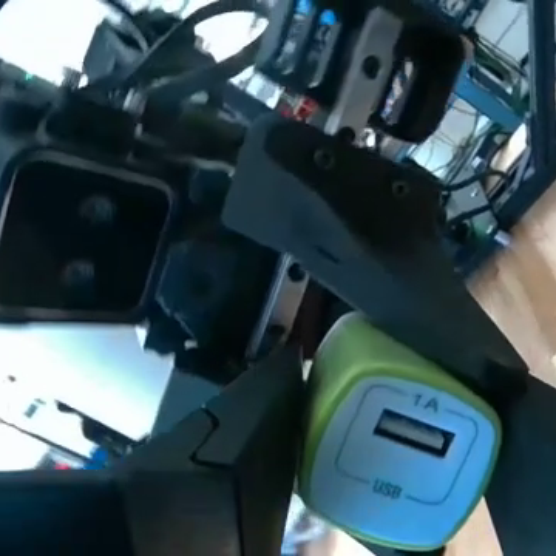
What's the fingertip-to-target distance if the target is the green-and-white USB charger? Answer in millimetres. Leave out the unit. 34
